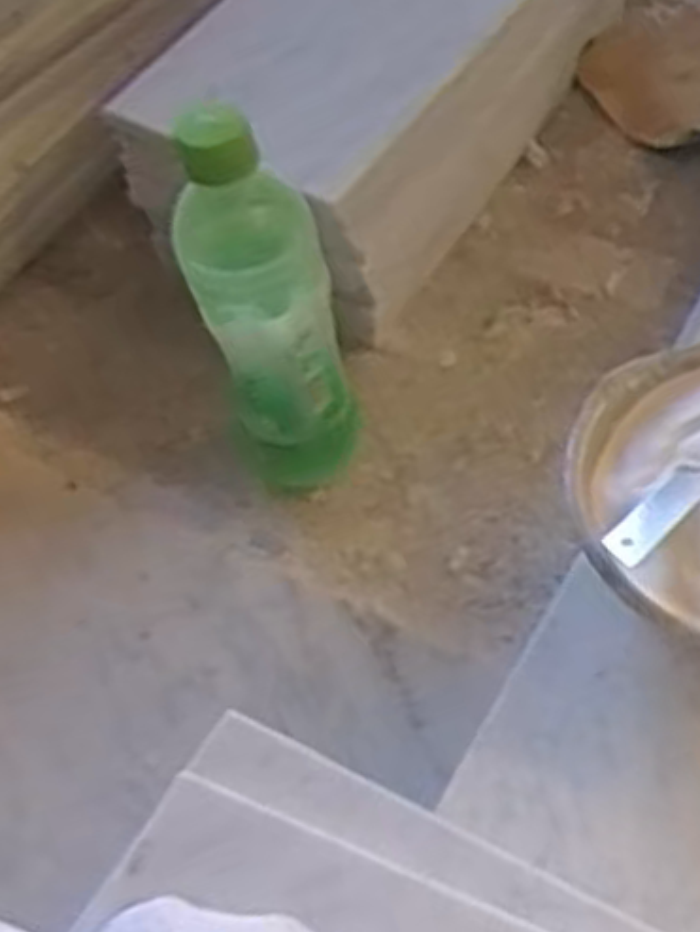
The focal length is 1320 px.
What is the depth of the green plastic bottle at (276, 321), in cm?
60.4
